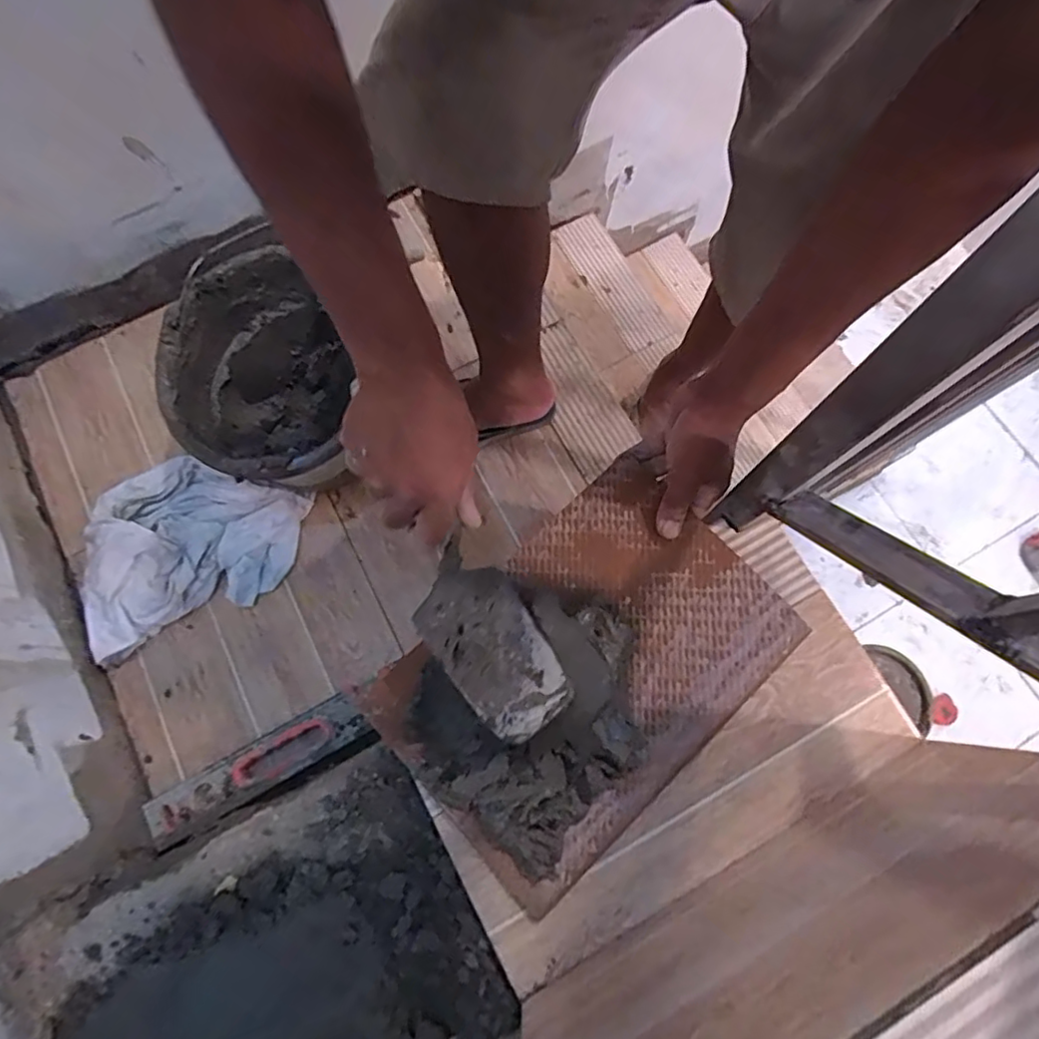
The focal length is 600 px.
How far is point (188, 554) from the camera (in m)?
0.753
